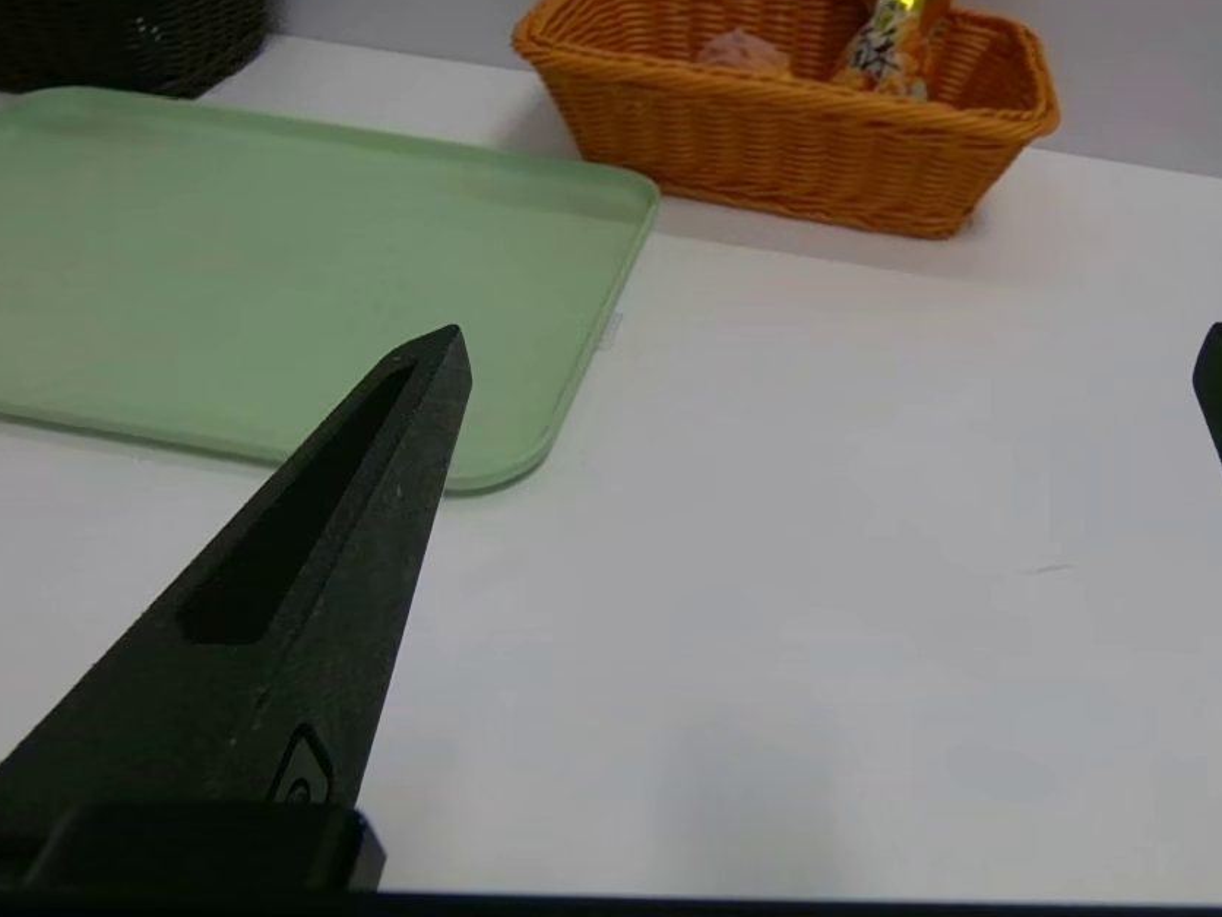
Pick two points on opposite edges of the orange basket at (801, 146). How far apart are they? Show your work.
Physical span ≈ 26.3 cm
Edge pixels: (518, 52), (1030, 140)
Span in pixels = √((1030 − 518)² + (140 − 52)²) = 520 px
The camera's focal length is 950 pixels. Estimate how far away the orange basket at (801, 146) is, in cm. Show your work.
Distance = focal length × physical span ÷ span in pixels = 950 × 26.3 ÷ 520 = 48.0 cm
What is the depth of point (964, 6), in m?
0.625
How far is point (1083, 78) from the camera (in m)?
0.644
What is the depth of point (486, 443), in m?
0.378
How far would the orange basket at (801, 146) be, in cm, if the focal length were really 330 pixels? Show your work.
Distance = focal length × physical span ÷ span in pixels = 330 × 26.3 ÷ 520 = 16.7 cm
